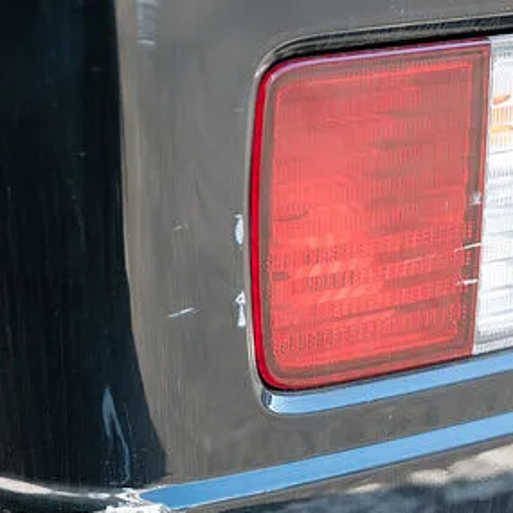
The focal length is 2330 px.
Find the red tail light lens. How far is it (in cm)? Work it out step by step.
Position in the image: (368, 211)
Edges: (335, 380), (400, 49)
Span in pixels = √((400 − 335)² + (380 − 49)²) = 337 px
Real span ≈ 22.0 cm
Distance = focal length × real span / span in pixels = 2330 × 22.0 / 337 = 152.1 cm
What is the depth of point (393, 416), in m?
1.579
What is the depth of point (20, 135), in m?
1.452
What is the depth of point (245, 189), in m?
1.478
